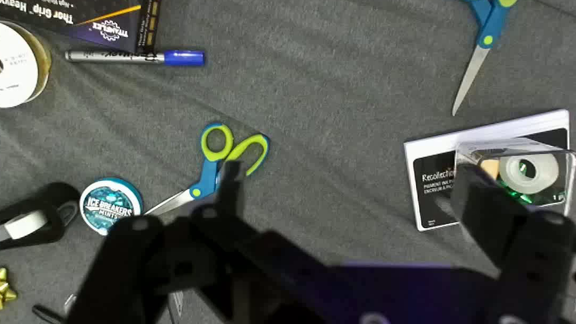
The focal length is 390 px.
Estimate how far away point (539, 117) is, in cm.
48.3
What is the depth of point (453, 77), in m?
0.475
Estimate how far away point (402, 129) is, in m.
0.494
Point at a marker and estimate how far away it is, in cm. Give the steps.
Position in the image: (171, 58)
Edges: (65, 58), (204, 58)
Apparent size = 204 − 65 = 139 px
Physical size ≈ 16.7 cm
Distance from the camera = focal length × physical size / apparent size = 390 × 16.7 / 139 = 46.9 cm
